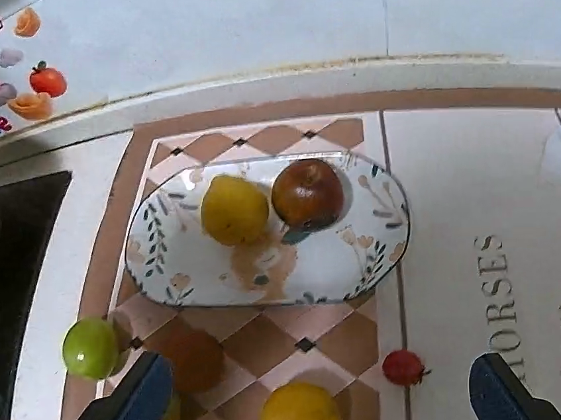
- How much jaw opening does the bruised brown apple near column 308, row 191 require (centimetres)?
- 6.2 cm
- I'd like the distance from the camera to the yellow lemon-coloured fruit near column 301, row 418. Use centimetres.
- 26.5 cm
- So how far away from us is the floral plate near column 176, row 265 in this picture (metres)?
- 0.388 m
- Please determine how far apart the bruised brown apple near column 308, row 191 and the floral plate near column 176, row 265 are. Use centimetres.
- 15.4 cm
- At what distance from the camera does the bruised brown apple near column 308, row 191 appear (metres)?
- 0.343 m
